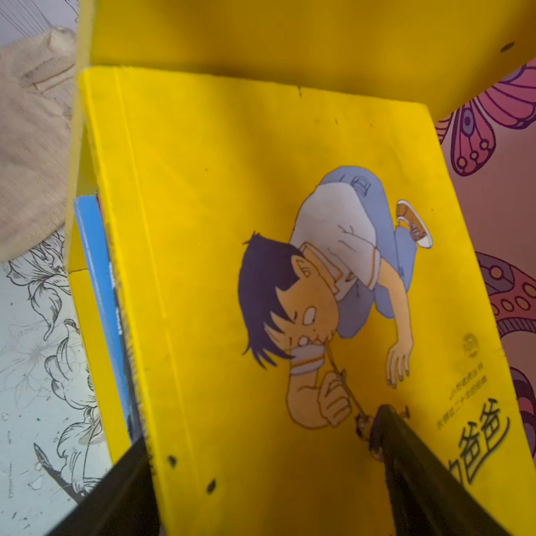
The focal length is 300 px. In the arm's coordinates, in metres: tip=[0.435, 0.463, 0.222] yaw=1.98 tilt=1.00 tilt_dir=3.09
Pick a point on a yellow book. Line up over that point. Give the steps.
Yellow book: pixel (306, 309)
Spot straight below the gripper: (272, 433)
Gap right in the picture: about 0.000 m
Gap up in the picture: about 0.034 m
Picture right, in the arm's axes = (cos(yaw), sin(yaw)) = (cos(1.98), sin(1.98)) = (-0.398, 0.917)
Picture up, in the arm's axes = (-sin(yaw), cos(yaw)) = (-0.917, -0.398)
Move = gap right * picture right + gap up * picture up = 0.000 * (-0.398, 0.917) + 0.034 * (-0.917, -0.398) = (-0.031, -0.014) m
Goal = tip + move = (0.435, 0.463) + (-0.031, -0.014) = (0.404, 0.449) m
Distance to move = sqrt((-0.031)^2 + (-0.014)^2) = 0.034 m
Lined up already (within 0.02 m)? 0.034 >= 0.02, so no
